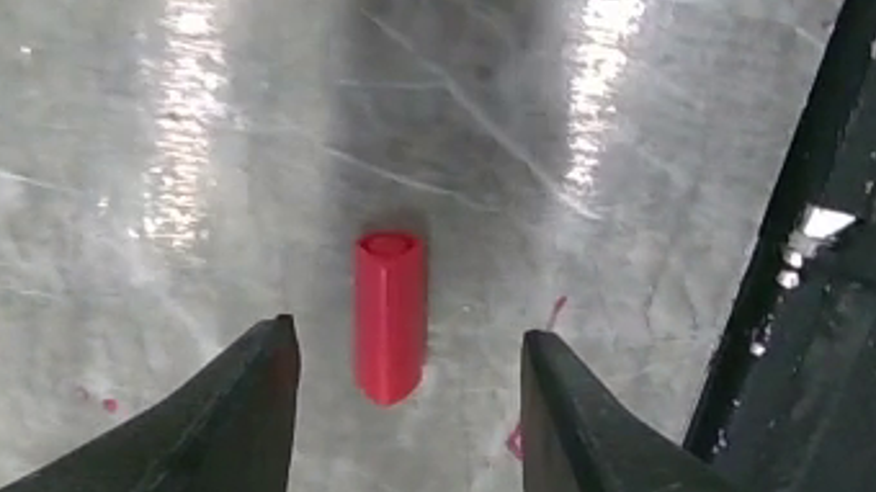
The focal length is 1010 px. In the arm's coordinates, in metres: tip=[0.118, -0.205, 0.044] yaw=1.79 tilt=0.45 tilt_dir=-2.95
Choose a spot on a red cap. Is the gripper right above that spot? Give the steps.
Red cap: pixel (387, 318)
Spot straight below the gripper: (415, 253)
Gap right in the picture ~ -0.006 m
Gap up in the picture ~ -0.011 m
Picture right, in the arm's axes = (cos(yaw), sin(yaw)) = (cos(1.79), sin(1.79)) = (-0.217, 0.976)
Picture up, in the arm's axes = (-sin(yaw), cos(yaw)) = (-0.976, -0.217)
Move = gap right * picture right + gap up * picture up = -0.006 * (-0.217, 0.976) + (-0.011) * (-0.976, -0.217) = (0.012, -0.003) m
Target = tip + move = (0.118, -0.205) + (0.012, -0.003) = (0.130, -0.208) m
Distance to move = sqrt(0.012**2 + (-0.003)**2) = 0.012 m
Lined up (within 0.02 m)? 0.012 < 0.02, so yes
